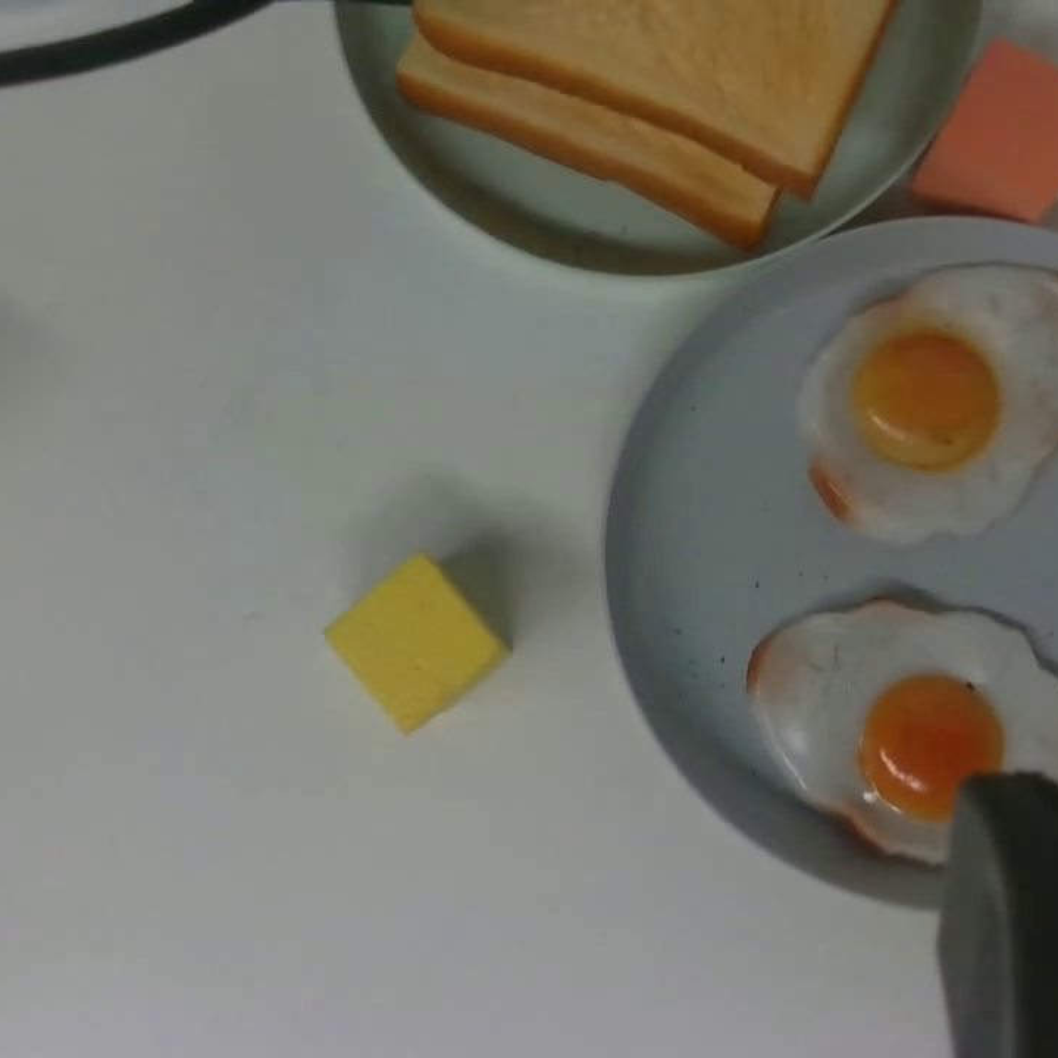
What would you say the width of the white egg near (947, 379) is in centimeters? Number only. -> 9.0
Depth of the white egg near (947, 379) from the viewer in centimeters? Number only. -> 37.3
